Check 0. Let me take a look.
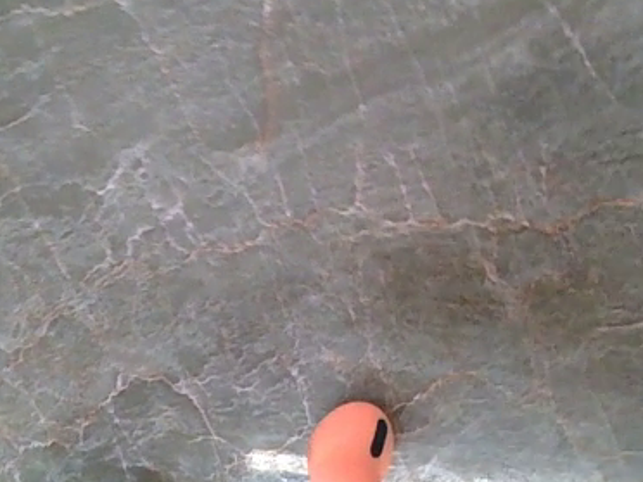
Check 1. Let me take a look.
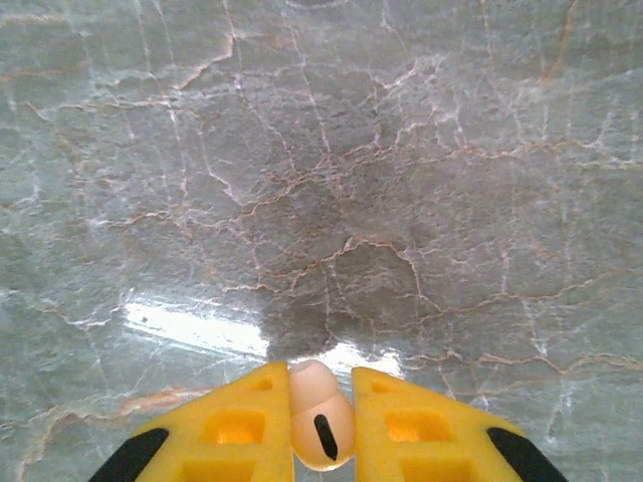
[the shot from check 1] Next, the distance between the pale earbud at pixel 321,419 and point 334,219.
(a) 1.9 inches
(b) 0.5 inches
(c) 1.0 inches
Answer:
a
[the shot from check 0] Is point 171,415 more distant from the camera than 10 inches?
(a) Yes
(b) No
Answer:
b
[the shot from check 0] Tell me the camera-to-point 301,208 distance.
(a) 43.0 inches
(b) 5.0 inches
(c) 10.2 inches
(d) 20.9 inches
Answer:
b
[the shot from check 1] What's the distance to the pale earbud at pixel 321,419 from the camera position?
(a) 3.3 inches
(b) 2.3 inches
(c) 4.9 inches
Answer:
a
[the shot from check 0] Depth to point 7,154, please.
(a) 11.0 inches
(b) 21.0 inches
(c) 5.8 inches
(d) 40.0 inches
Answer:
c
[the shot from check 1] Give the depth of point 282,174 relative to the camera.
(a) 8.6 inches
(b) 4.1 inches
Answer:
b
